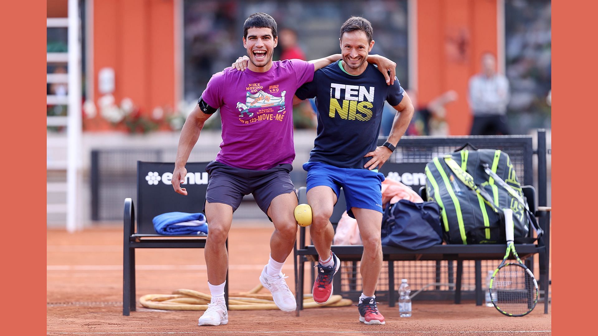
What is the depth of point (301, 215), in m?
10.64
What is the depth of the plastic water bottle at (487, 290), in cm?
1309.4
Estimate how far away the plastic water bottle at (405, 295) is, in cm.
1208.6
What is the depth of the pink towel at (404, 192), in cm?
1244.5
